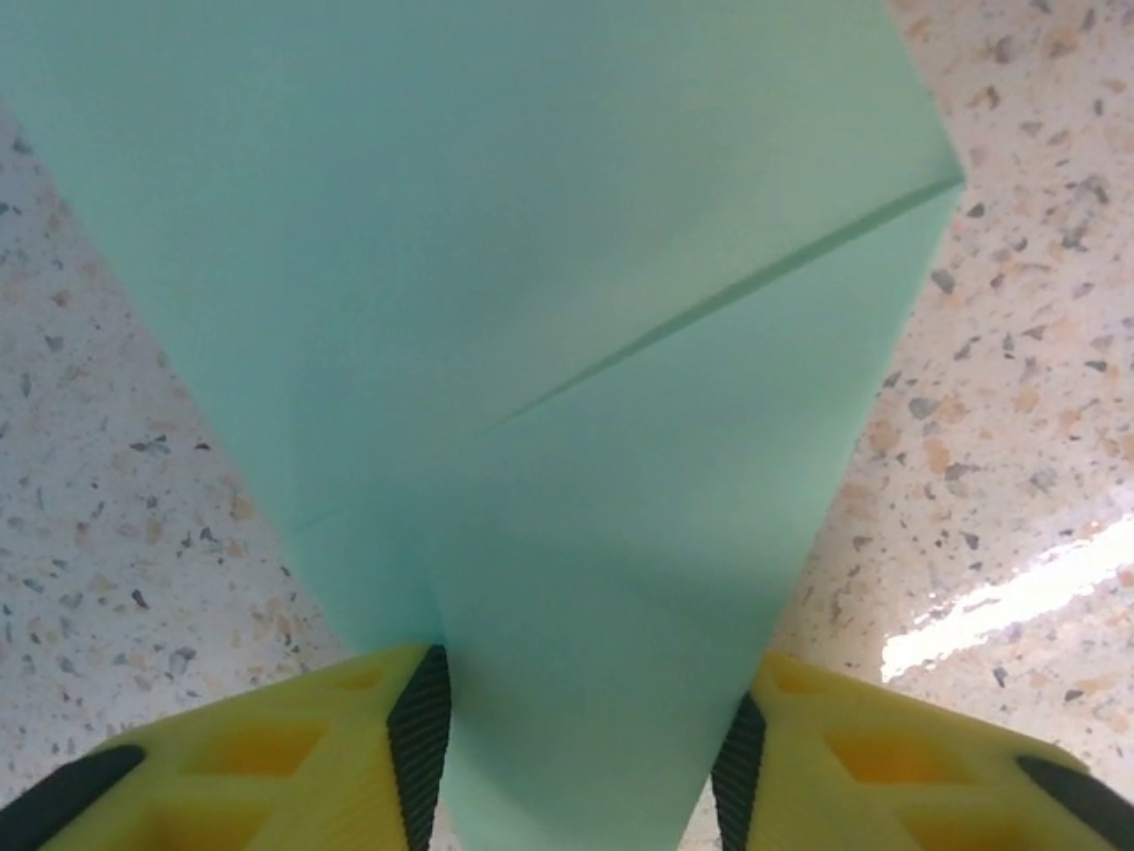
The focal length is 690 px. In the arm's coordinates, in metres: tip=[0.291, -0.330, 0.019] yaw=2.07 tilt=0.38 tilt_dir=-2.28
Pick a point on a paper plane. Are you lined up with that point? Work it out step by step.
Paper plane: at (532, 266)
Spot straight below the gripper: (581, 660)
Gap right in the picture ≈ -0.007 m
Gap up in the picture ≈ 0.055 m
Picture right, in the arm's axes = (cos(yaw), sin(yaw)) = (cos(2.07), sin(2.07)) = (-0.479, 0.878)
Picture up, in the arm's axes = (-sin(yaw), cos(yaw)) = (-0.878, -0.479)
Move = gap right × picture right + gap up × picture up = -0.007 × (-0.479, 0.878) + 0.055 × (-0.878, -0.479) = (-0.045, -0.032) m
Target = tip + move = (0.291, -0.330) + (-0.045, -0.032) = (0.246, -0.362) m
Length of the move = √((-0.045)² + (-0.032)²) = 0.055 m
Lined up (within 0.02 m)? 0.055 ≥ 0.02, so no
